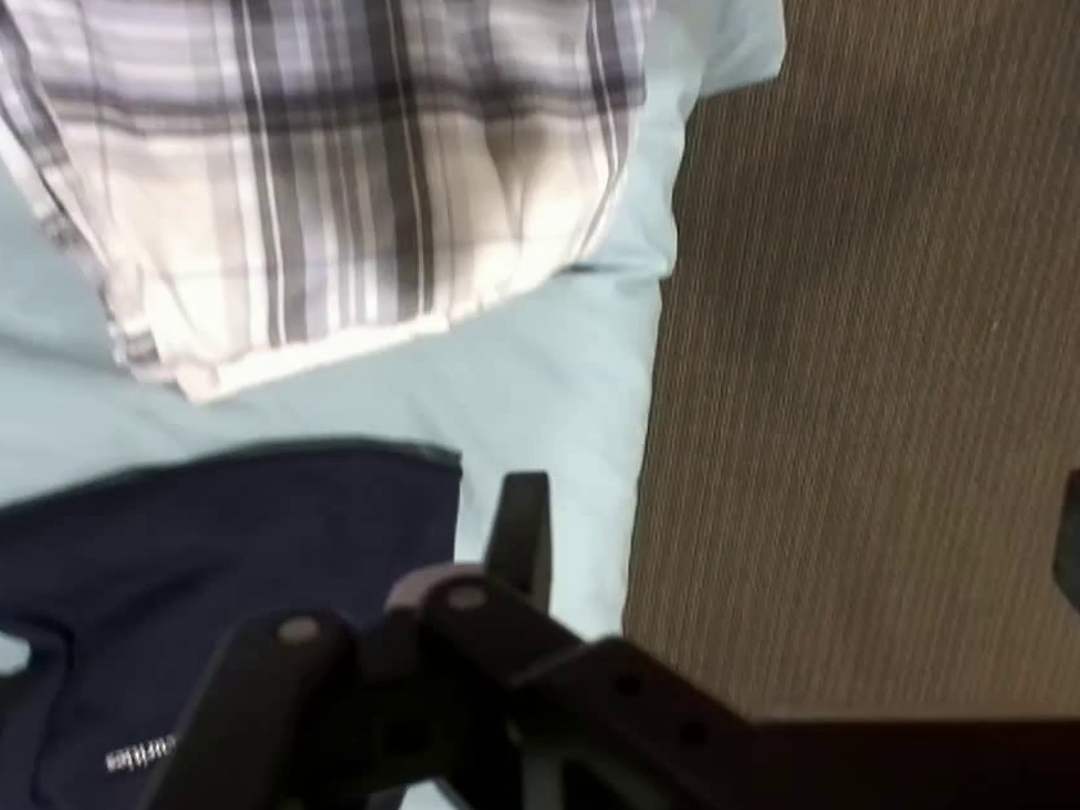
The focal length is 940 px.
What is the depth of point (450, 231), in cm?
40.7
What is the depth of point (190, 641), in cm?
41.1
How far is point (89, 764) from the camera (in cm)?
40.0
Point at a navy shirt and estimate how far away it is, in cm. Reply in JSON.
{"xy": [232, 543], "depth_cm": 41.8}
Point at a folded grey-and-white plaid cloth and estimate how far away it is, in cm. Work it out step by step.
Position in the image: (321, 144)
Edge pixels: (14, 176), (620, 176)
Span in the image = 620 - 14 = 606 px
True span ≈ 23.9 cm
Distance = focal length · true span / span in the image = 940 · 23.9 / 606 = 37.1 cm
